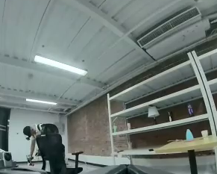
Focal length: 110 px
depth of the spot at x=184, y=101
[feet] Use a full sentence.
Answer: The camera is separated from the spot at x=184, y=101 by 6.1 feet.
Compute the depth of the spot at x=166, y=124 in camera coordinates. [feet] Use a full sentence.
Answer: The spot at x=166, y=124 lies at roughly 4.8 feet from the camera.
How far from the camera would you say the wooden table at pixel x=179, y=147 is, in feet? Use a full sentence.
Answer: Looking through the camera, the wooden table at pixel x=179, y=147 is about 2.5 feet away.
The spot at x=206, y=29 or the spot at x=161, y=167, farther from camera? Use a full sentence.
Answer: Ranking the spot at x=206, y=29 and the spot at x=161, y=167 by depth, the farther comes out as the spot at x=161, y=167.
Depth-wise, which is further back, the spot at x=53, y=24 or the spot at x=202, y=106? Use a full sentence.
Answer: Comparing the spot at x=53, y=24 with the spot at x=202, y=106, the object at greater depth is the spot at x=53, y=24.
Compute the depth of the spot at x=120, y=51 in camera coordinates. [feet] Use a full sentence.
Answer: Along the camera's viewing axis, the spot at x=120, y=51 is 8.9 feet out.
